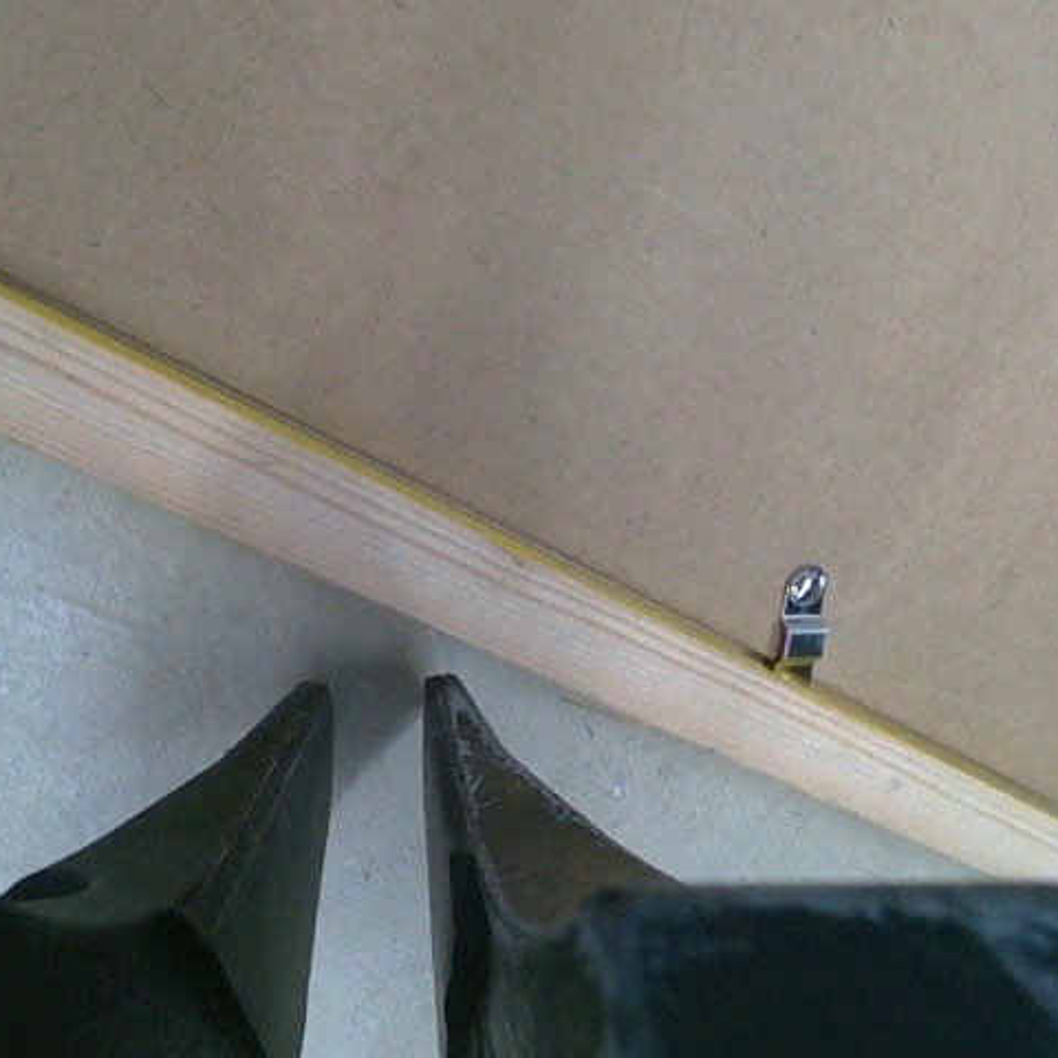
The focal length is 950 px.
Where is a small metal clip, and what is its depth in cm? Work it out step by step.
Location: (807, 585)
Edge pixels: (797, 674), (811, 565)
Span in the image = sqrt((811 - 797)^2 + (674 - 565)^2) = 110 px
True span: about 2.0 cm
Depth = focal length * true span / span in the image = 950 * 2.0 / 110 = 17.3 cm
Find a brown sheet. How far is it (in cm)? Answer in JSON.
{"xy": [774, 285], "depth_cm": 14.1}
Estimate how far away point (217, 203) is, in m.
0.121
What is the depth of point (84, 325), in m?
0.123
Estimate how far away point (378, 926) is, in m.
0.167
